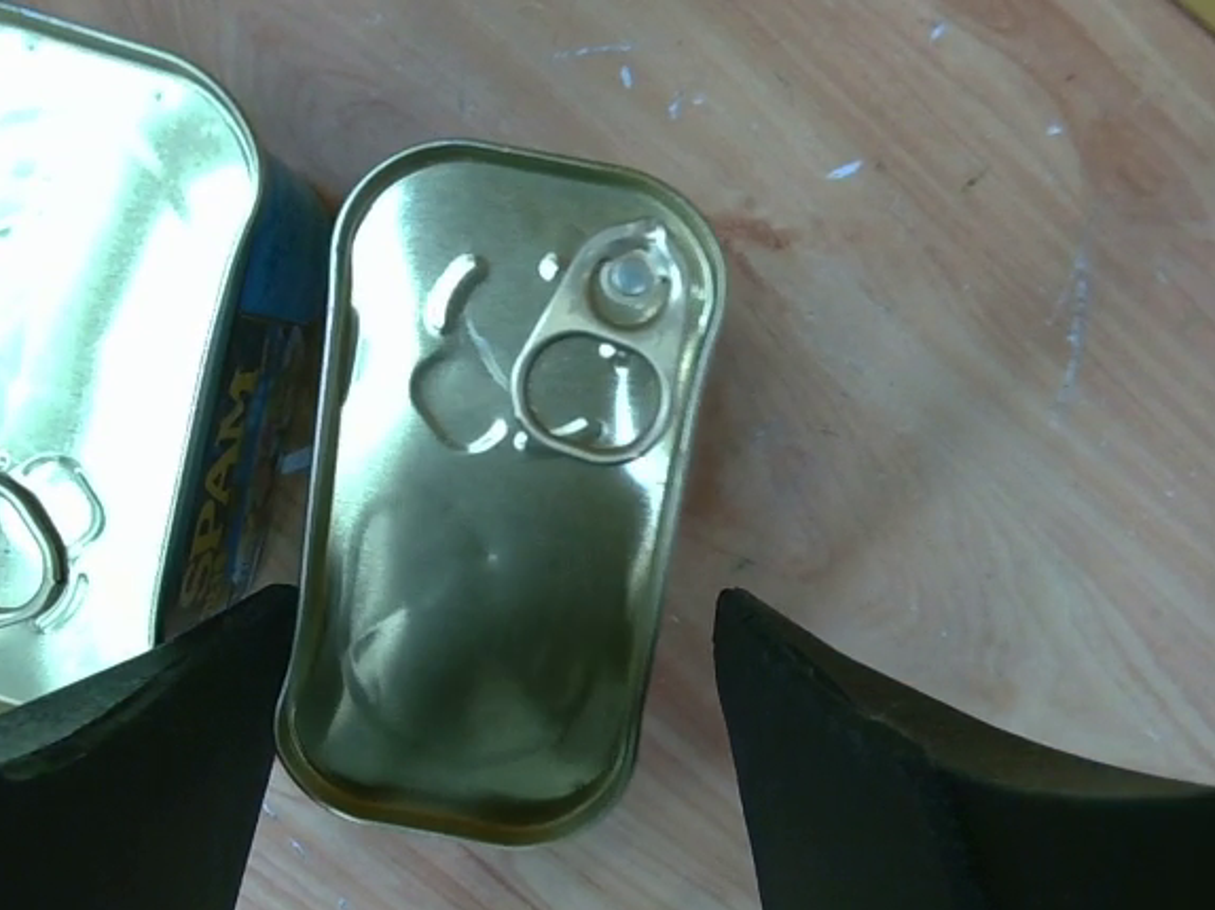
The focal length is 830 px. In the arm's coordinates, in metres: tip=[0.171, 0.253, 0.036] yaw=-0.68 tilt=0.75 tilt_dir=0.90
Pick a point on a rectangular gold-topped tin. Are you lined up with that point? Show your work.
Rectangular gold-topped tin: pixel (530, 301)
Spot straight below the gripper: (504, 610)
Gap right in the picture ≈ 0.005 m
Gap up in the picture ≈ 0.051 m
Picture right, in the arm's axes = (cos(yaw), sin(yaw)) = (cos(-0.68), sin(-0.68)) = (0.778, -0.629)
Picture up, in the arm's axes = (-sin(yaw), cos(yaw)) = (0.629, 0.778)
Move = gap right × picture right + gap up × picture up = 0.005 × (0.778, -0.629) + 0.051 × (0.629, 0.778) = (0.036, 0.037) m
Goal = tip + move = (0.171, 0.253) + (0.036, 0.037) = (0.207, 0.290) m
Distance to move = √(0.036² + 0.037²) = 0.052 m
Lined up (within 0.02 m)? 0.052 ≥ 0.02, so no
